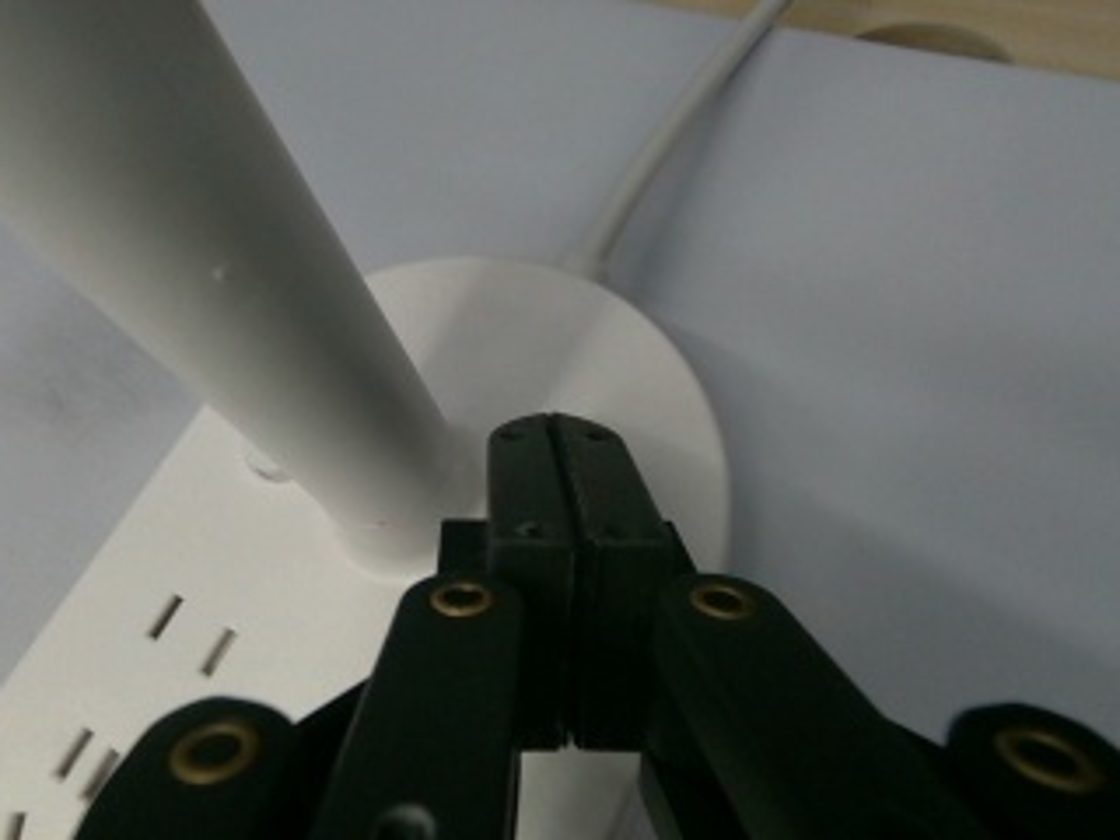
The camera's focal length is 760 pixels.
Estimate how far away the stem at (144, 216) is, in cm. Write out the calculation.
Actual size ≈ 2.1 cm
Edges: (78, 290), (254, 96)
Apparent size = √((254 − 78)² + (290 − 96)²) = 262 px
Distance from the camera = focal length × actual size / apparent size = 760 × 2.1 / 262 = 6.1 cm
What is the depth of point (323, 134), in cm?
21.8
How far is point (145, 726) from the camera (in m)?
0.118
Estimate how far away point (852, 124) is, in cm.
17.4
